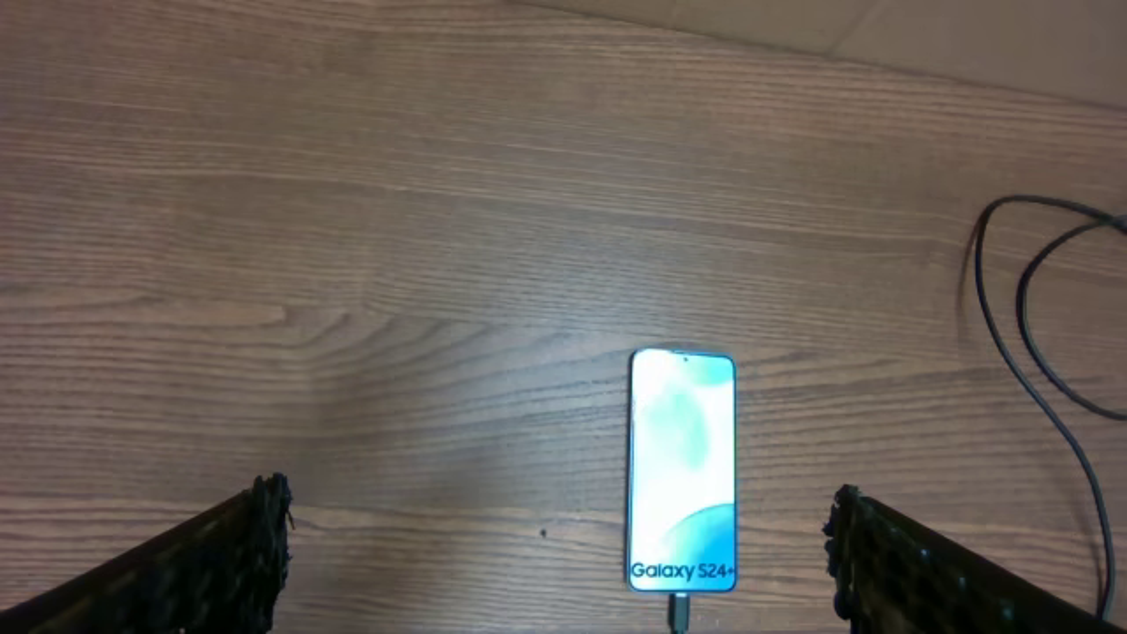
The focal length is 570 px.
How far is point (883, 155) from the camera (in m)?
0.471
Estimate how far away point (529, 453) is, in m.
0.376
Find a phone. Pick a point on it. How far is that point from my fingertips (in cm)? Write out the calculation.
Where the fingertips would meet: at (559, 520), depth ~ 9.5 cm
Phone: at (682, 381), depth ~ 39.4 cm
Ahead = object depth - fingertip depth = 39.4 - 9.5 = 29.9 cm
Right of the fingertips ~ 8.1 cm
Down from the fingertips ~ 1.0 cm
Distance = sqrt(ahead**2 + right**2 + down**2) = sqrt(29.9**2 + 8.1**2 + 1.0**2) = 31.0 cm
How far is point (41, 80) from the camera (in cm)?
36.9
